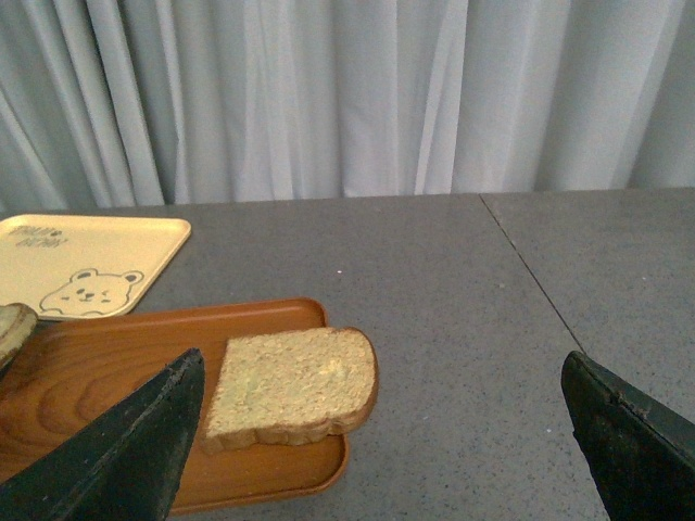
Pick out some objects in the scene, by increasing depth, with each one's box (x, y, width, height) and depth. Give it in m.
bread slice: [203, 328, 175, 126], 0.366 m
bread slice: [0, 303, 38, 68], 0.384 m
brown tray: [0, 298, 349, 216], 0.407 m
white curtain: [0, 0, 695, 212], 0.620 m

